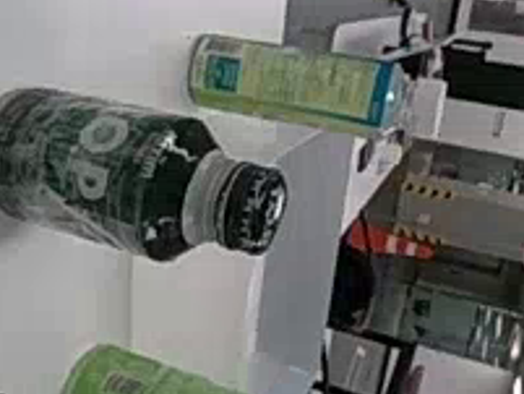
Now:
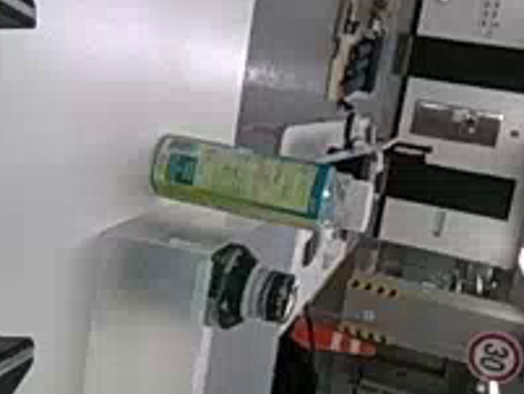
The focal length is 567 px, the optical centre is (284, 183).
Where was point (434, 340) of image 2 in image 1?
[490, 241]
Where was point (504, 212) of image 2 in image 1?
out of view
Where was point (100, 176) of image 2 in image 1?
[129, 85]
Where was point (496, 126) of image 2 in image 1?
out of view
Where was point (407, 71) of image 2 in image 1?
out of view
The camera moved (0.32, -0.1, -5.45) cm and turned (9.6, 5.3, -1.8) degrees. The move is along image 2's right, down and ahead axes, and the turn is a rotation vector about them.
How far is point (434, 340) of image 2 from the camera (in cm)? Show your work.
In image 1: (490, 241)
Lens distortion: small
Corrected for the turn = (490, 241) rotated by (-9.6, -5.3, 1.8) degrees = (434, 342)
Disparity in y = 342 - 340 = 2 px, too small to triangulate
Estimated depth: about 694.4 cm
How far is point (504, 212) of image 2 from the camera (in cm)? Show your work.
In image 1: out of view, so can't triangulate
Estimated depth: about 876.5 cm
